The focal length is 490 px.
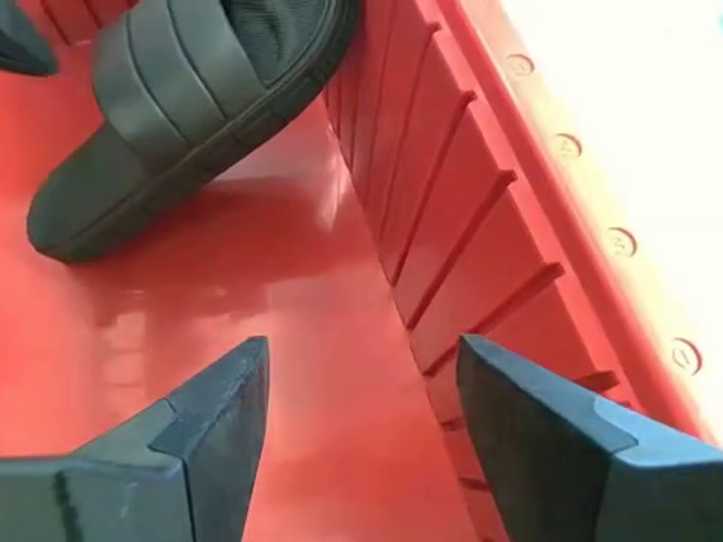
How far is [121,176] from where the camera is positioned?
0.917ft

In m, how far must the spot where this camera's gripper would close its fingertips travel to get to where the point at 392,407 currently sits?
0.210

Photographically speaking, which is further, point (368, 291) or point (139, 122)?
point (368, 291)

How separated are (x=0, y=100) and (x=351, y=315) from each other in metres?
0.342

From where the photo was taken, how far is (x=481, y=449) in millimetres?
95

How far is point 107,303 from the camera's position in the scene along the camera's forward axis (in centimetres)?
32.2

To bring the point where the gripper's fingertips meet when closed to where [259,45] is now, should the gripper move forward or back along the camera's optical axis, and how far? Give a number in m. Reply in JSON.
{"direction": "forward", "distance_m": 0.135}

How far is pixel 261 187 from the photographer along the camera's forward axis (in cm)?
36.3

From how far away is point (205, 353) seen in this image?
0.314 metres

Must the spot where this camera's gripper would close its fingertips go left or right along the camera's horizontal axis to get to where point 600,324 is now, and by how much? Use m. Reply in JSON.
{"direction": "right", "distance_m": 0.060}

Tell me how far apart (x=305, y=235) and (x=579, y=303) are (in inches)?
9.46

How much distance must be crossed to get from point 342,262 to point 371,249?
0.023 metres

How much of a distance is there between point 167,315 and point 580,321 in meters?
0.267

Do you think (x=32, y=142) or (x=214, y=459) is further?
(x=32, y=142)

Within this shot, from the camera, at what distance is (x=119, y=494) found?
0.042m

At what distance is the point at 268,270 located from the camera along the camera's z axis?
338 mm

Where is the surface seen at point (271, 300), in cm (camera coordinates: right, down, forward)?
(-6.2, 2.0, 33.0)

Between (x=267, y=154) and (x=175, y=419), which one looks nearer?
(x=175, y=419)

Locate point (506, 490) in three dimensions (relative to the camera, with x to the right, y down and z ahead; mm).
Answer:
(25, 38, 86)

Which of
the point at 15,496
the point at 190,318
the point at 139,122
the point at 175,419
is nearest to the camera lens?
the point at 15,496

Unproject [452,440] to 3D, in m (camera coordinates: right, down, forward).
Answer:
(0.052, 0.099, 0.291)

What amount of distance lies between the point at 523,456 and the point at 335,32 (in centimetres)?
22.1

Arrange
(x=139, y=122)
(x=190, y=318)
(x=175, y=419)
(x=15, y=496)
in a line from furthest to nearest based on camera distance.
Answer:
(x=190, y=318)
(x=139, y=122)
(x=175, y=419)
(x=15, y=496)

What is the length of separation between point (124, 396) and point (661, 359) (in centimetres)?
29.2

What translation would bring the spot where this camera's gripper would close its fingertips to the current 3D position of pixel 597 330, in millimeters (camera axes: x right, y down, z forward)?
(59, -4, 20)

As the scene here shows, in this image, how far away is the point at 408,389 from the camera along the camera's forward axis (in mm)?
313

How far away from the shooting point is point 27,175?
354mm
